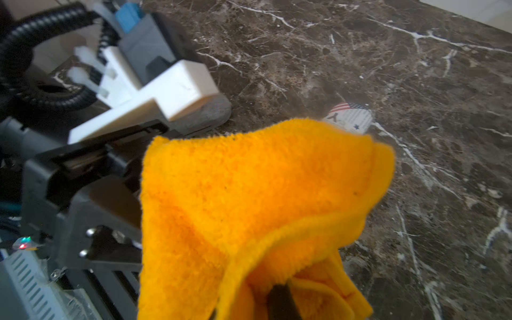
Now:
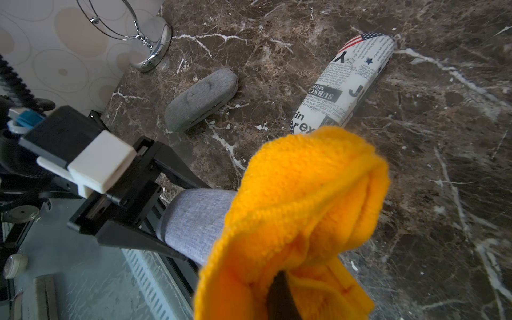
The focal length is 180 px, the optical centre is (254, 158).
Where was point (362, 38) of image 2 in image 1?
[350, 106]
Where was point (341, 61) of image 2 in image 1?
[333, 120]
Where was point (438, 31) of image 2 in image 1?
[395, 116]
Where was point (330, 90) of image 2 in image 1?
hidden
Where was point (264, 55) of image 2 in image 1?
[259, 92]
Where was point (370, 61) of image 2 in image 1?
[357, 127]
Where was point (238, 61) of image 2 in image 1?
[231, 89]
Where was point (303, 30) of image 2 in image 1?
[296, 81]
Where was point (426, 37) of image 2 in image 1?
[388, 117]
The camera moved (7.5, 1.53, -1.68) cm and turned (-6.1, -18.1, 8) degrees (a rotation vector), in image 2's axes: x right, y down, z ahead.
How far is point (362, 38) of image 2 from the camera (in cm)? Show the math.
Same point in image 1: (350, 106)
Lens distortion: small, but non-square pixels can throw off triangulation
Depth by eye ≈ 22.7 cm
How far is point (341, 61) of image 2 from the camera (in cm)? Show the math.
Same point in image 1: (333, 120)
Lens distortion: small, but non-square pixels can throw off triangulation
Depth by eye ≈ 23.2 cm
